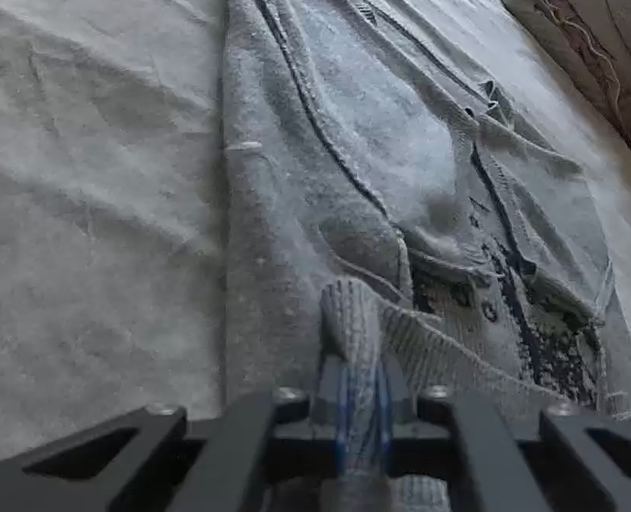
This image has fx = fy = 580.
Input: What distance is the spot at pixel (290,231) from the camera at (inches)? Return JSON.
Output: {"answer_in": 6.8}
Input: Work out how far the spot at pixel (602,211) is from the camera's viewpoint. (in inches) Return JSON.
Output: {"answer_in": 19.5}
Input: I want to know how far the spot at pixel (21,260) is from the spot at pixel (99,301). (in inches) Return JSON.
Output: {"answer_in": 0.9}
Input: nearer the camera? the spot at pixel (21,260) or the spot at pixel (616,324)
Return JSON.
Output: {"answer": "spot at pixel (21,260)"}
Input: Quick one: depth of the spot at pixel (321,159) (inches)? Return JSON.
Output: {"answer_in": 8.1}
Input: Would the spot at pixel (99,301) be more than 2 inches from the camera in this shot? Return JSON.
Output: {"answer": true}
